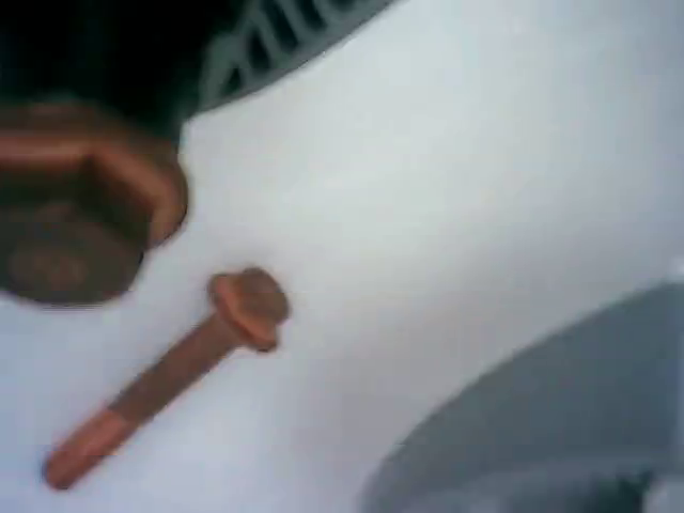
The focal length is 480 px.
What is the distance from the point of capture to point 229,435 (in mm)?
211

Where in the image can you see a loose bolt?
(171, 374)

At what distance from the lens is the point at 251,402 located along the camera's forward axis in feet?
0.716

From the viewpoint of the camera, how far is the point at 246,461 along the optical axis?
20.6 centimetres

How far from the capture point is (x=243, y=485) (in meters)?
0.200

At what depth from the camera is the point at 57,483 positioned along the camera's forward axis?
19.8 cm

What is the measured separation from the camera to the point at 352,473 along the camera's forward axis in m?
0.202

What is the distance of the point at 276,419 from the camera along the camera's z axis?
0.214m
